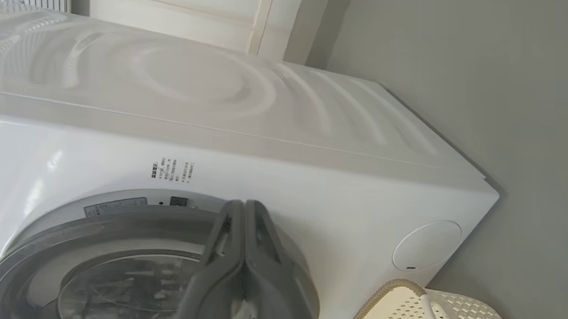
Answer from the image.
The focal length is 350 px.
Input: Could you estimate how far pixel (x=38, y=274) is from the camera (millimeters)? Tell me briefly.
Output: About 384 millimeters.
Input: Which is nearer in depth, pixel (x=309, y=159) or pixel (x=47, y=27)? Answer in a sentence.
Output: It's pixel (x=309, y=159).
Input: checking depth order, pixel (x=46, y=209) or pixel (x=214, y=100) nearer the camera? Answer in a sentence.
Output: Pixel (x=46, y=209) is closest.
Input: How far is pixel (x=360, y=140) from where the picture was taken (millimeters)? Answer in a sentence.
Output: Pixel (x=360, y=140) sits about 565 millimeters away.
